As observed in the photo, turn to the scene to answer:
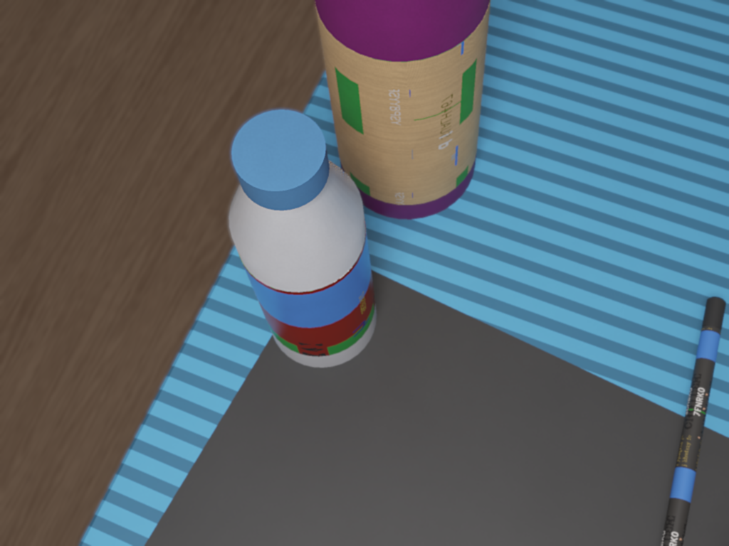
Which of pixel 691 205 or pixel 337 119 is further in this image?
pixel 691 205

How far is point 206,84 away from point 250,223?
1334 millimetres

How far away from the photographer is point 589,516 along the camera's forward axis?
396mm

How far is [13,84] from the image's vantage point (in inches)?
64.23

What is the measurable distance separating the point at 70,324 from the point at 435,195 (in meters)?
1.118

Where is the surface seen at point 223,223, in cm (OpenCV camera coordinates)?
(-21.8, -7.7, 150.0)

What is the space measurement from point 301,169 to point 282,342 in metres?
0.128

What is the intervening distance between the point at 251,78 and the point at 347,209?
1.323 meters

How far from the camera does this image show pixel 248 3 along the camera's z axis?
1.672 metres

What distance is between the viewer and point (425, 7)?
321 millimetres

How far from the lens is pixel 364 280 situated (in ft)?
1.238

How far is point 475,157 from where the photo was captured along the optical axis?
1.474 feet

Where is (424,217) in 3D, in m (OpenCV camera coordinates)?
(0.028, -0.026, 0.456)

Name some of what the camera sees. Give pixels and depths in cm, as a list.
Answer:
- bottle (302,239): 32.5 cm

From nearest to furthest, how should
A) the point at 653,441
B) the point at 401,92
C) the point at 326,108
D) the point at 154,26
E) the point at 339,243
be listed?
the point at 339,243, the point at 401,92, the point at 653,441, the point at 326,108, the point at 154,26

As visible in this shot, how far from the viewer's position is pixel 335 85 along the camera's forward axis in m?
0.382

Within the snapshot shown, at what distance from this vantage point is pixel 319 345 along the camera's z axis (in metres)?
0.401

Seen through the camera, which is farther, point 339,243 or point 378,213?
point 378,213
